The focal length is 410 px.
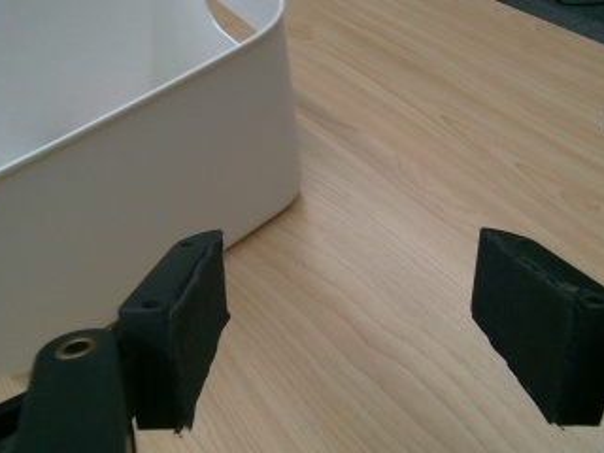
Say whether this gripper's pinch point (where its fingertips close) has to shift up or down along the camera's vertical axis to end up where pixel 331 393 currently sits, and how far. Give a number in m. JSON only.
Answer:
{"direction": "down", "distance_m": 0.092}

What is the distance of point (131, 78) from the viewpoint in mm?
343

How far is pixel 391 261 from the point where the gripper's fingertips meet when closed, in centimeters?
17.8

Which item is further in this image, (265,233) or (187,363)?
(265,233)

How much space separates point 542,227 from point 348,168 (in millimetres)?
149

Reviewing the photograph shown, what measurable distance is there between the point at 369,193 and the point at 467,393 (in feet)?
0.505

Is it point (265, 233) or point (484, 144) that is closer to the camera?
point (265, 233)

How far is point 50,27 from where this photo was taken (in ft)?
0.947

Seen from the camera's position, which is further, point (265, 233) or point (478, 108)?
point (478, 108)

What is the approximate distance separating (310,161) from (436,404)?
0.665ft

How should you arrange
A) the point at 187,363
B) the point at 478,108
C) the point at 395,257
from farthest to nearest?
the point at 478,108 > the point at 395,257 > the point at 187,363

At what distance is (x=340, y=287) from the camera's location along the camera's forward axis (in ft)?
0.904

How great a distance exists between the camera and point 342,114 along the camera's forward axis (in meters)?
0.367

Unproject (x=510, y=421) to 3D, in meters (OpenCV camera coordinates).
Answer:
(0.115, 0.108, 0.221)

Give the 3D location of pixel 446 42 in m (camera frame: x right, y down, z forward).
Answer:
(0.146, -0.186, 0.408)

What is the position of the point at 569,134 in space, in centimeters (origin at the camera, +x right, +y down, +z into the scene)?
(21.8, -7.5, 32.7)

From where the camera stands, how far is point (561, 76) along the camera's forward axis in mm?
365

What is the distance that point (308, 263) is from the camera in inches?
11.35

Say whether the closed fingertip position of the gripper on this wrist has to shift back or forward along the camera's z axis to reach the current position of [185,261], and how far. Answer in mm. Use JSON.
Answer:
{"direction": "back", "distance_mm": 27}

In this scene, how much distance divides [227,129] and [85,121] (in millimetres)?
192

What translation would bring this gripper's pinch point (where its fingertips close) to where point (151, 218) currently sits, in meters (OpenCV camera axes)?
(-0.092, -0.011, 0.107)

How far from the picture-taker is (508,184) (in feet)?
1.005

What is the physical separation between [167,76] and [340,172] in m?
0.174

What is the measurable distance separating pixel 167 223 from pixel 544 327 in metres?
0.197

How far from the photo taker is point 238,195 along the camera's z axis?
0.838 feet

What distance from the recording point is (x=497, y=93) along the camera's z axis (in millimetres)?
361

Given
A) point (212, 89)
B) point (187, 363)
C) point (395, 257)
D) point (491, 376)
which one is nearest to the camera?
point (187, 363)
